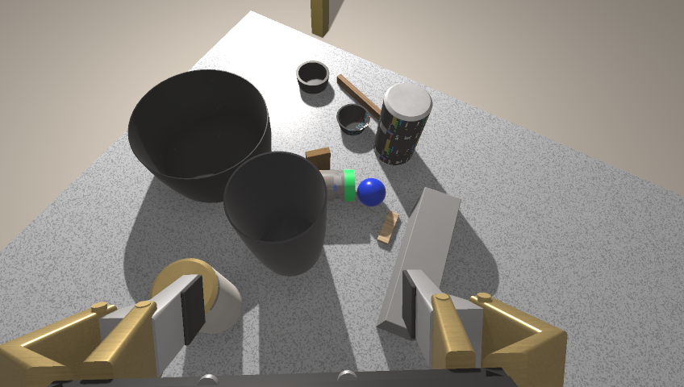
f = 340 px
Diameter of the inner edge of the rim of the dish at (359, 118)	0.050 m
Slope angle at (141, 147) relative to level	87°
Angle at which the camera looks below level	64°
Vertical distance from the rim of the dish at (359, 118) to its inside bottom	0.018 m
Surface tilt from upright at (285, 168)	0°
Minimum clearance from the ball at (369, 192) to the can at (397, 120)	0.045 m
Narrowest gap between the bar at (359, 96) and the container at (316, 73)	0.014 m
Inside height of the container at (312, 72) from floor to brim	0.020 m
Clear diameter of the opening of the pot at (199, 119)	0.182 m
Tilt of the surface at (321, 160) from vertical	0°
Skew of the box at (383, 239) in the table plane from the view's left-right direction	67°
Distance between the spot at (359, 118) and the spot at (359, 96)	0.041 m
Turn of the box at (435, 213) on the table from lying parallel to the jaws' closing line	68°
